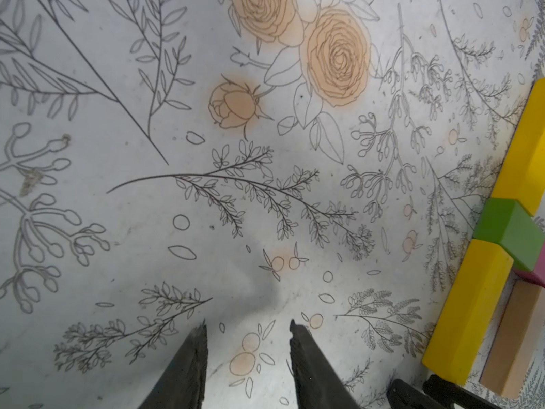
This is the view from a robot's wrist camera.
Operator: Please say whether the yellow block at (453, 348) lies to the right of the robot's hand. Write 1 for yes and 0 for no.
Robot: 1
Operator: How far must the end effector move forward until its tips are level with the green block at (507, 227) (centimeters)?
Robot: Roughly 6.5 cm.
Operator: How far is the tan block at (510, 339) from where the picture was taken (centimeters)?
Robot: Roughly 19.0 cm.
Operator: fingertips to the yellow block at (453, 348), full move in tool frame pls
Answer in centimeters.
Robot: Right: 13.7 cm, then down: 5.7 cm, then forward: 3.1 cm.
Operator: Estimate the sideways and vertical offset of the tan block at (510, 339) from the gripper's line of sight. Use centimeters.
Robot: Right: 22.2 cm, then down: 9.2 cm.
